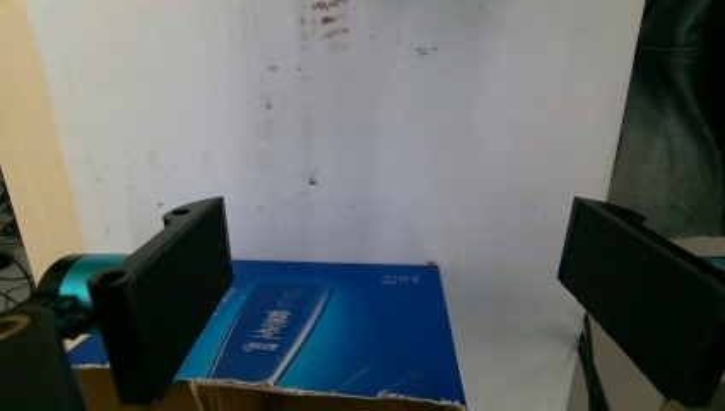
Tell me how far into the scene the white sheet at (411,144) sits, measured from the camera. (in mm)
325 mm
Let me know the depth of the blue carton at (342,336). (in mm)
254 mm
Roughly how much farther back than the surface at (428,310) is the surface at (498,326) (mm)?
93 mm
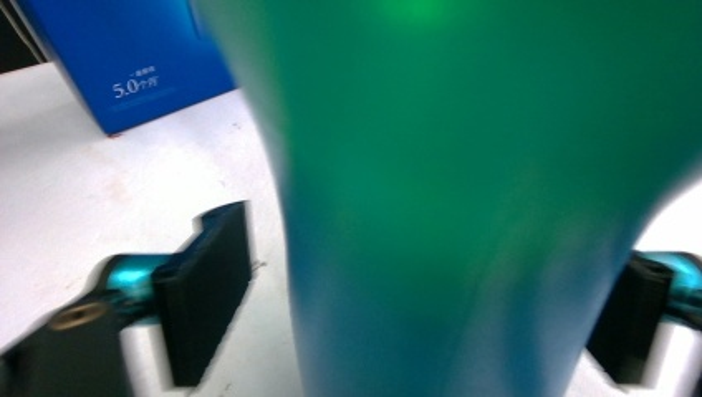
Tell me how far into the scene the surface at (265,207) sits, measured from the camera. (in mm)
215 mm
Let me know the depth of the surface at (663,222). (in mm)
200 mm
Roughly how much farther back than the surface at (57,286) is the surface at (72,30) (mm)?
58 mm
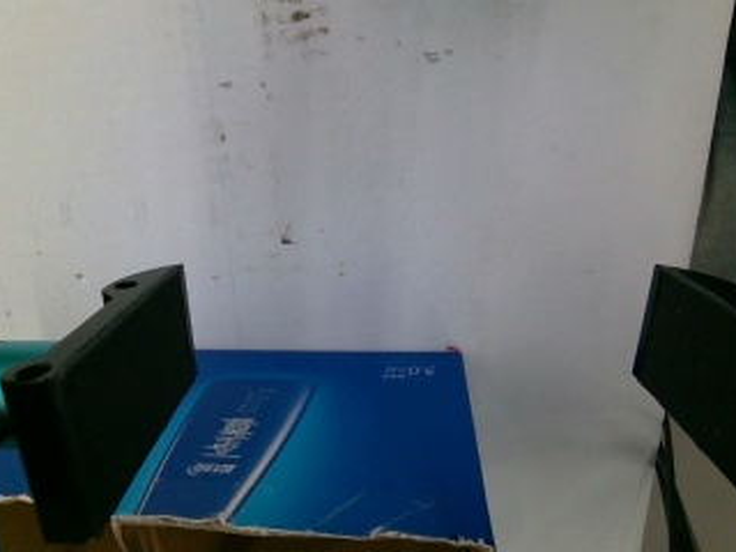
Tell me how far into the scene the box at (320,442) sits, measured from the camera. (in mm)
254 mm
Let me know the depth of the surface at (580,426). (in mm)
363 mm
